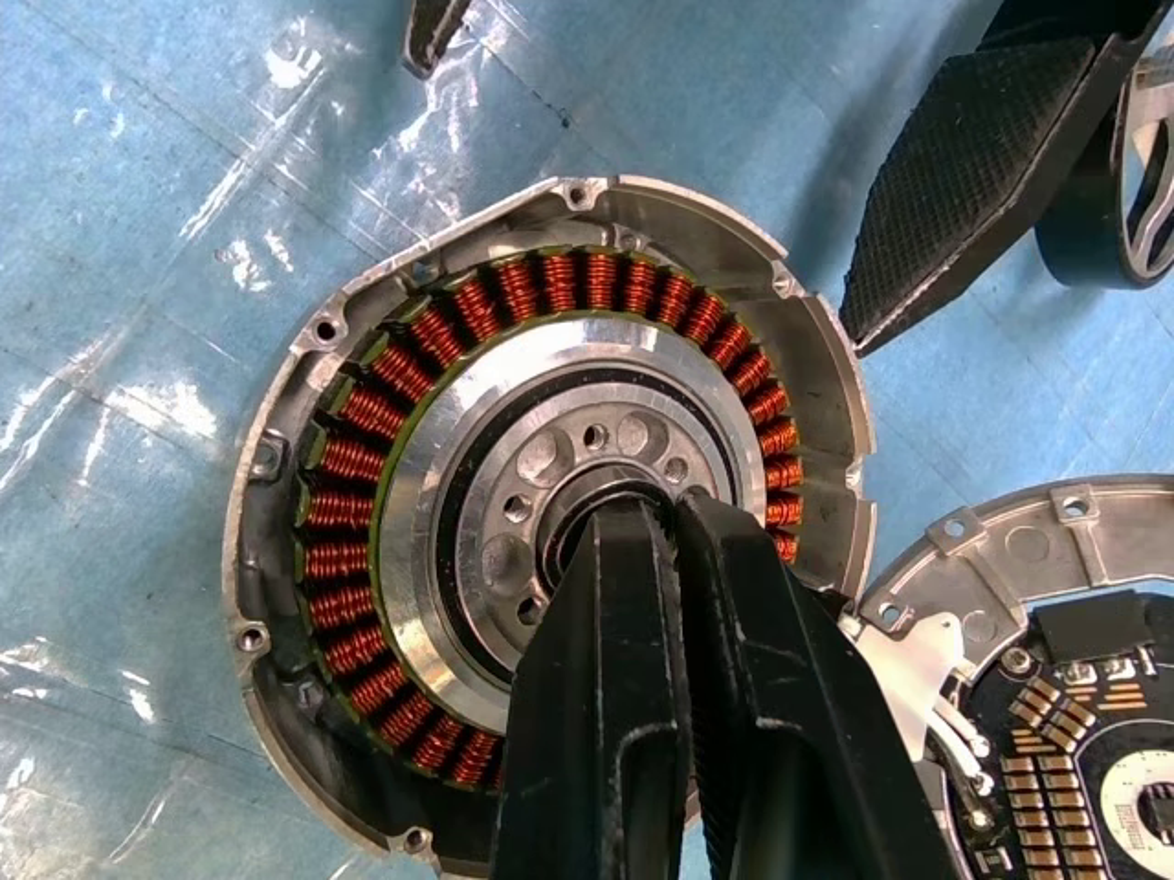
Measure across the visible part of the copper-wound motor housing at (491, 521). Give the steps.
True span ≈ 9.2 cm
Opposite edges: (246, 704), (803, 291)
Span in the image = √((803 − 246)² + (704 − 291)²) = 693 px
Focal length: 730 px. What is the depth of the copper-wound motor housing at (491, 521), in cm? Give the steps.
Depth = focal length × true span / span in the image = 730 × 9.2 / 693 = 9.7 cm
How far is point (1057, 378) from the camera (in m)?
0.216
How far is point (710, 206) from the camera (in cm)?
9.3
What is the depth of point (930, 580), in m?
0.110
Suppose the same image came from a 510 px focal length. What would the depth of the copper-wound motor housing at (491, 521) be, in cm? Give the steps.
Depth = focal length × true span / span in the image = 510 × 9.2 / 693 = 6.8 cm
